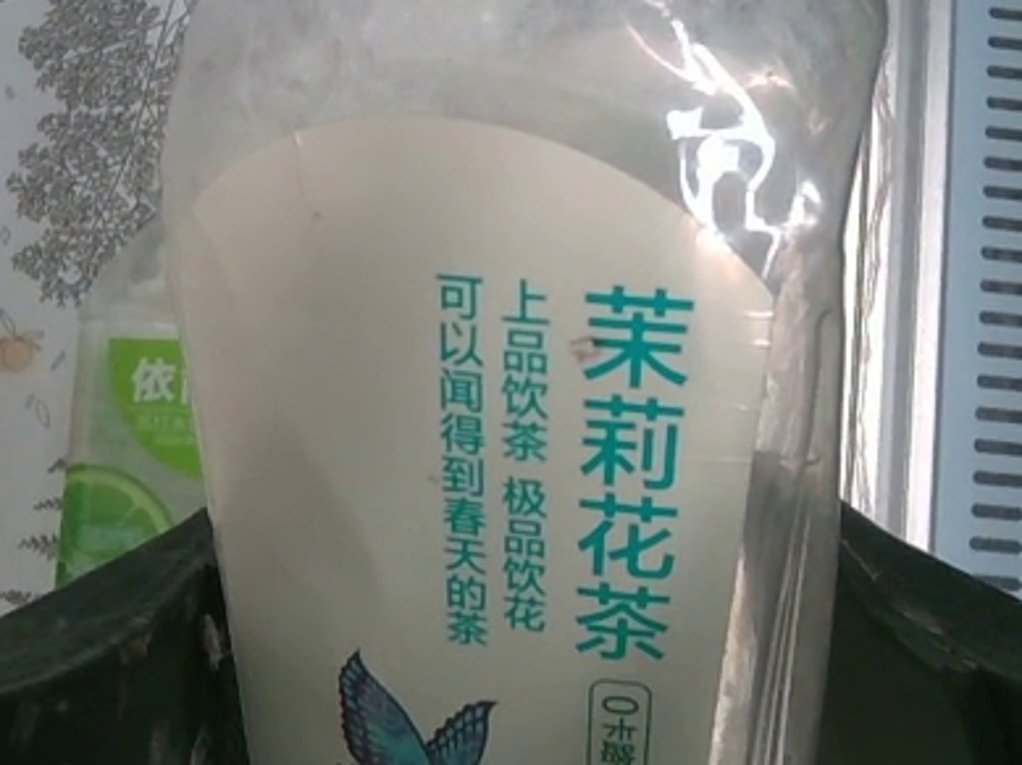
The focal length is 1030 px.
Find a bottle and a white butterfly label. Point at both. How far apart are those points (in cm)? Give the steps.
Bottle: pixel (521, 109), depth ≈ 6.5 cm
White butterfly label: pixel (474, 353), depth ≈ 6.7 cm
Difference in the image plane ≈ 1.6 cm
Depth difference = 6.7 − 6.5 = 0.2 cm
Distance = √(difference in the image plane² + depth difference²) = √(1.6² + 0.2²) = 1.6 cm
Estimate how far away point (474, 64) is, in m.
0.066
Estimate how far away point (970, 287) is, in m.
0.354
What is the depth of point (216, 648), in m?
0.091
